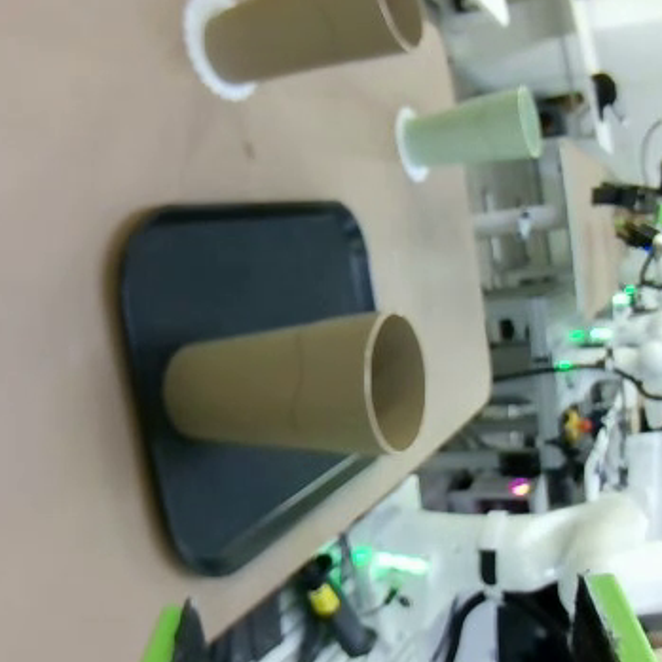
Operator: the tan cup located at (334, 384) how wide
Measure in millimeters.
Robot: roughly 70 mm
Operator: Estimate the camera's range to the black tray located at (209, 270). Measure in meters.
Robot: 0.500 m or so.
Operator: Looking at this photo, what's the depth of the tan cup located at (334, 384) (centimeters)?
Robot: The depth is 37.2 cm.
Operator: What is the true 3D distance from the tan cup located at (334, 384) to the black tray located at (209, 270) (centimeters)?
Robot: I'd say 17.7 cm.
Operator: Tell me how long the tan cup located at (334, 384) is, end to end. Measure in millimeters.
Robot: Estimated 169 mm.
